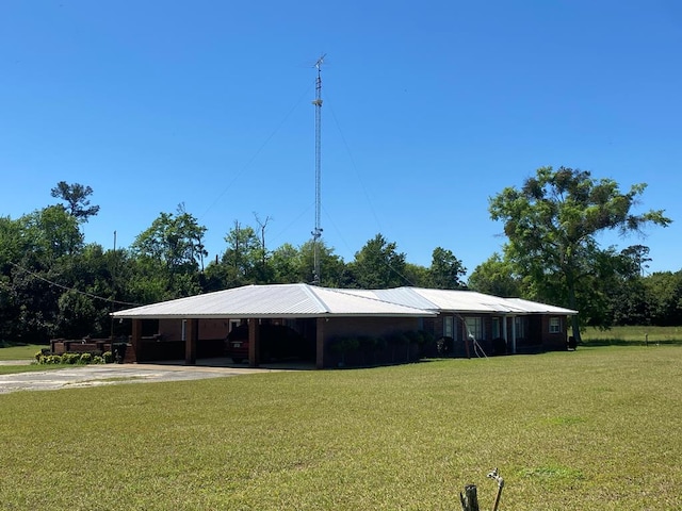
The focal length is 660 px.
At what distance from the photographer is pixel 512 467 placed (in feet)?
23.7

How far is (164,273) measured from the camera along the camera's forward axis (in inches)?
2736

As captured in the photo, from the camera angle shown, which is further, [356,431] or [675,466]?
[356,431]

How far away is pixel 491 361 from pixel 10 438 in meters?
21.1

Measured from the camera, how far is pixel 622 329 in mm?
66188

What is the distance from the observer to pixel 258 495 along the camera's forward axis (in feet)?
20.7

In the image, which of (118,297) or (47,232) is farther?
(47,232)

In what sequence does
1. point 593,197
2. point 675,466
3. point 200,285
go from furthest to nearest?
1. point 200,285
2. point 593,197
3. point 675,466

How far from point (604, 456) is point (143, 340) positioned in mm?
24678

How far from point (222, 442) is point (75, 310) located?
147ft

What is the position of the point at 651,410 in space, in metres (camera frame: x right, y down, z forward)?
(5.26, 2.63, 11.23)

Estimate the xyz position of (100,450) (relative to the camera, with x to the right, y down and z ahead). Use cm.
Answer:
(-306, 249, 845)

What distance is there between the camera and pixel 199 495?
6324 mm

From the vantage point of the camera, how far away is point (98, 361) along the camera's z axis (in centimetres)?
2922

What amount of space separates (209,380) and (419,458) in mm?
12165

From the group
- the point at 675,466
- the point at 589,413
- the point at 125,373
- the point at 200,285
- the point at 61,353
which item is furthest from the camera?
the point at 200,285

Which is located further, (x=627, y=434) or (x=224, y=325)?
(x=224, y=325)

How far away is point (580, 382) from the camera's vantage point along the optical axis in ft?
53.5

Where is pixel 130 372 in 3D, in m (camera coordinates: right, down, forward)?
(-7.44, 4.12, 23.44)

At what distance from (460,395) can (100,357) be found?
2051 cm

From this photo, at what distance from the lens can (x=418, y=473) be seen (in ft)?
23.1

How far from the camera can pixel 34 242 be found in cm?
7088

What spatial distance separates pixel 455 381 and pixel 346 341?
815 cm
